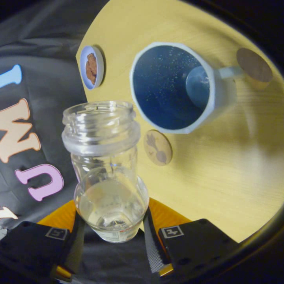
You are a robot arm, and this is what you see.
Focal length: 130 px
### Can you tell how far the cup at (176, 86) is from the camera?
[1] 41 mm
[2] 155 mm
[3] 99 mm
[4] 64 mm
2

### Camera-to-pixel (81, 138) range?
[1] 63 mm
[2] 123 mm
1

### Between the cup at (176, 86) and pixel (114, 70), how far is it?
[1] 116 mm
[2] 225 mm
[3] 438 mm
2

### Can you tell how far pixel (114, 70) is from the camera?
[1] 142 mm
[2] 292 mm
2

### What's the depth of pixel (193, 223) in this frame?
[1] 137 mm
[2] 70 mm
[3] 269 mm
2

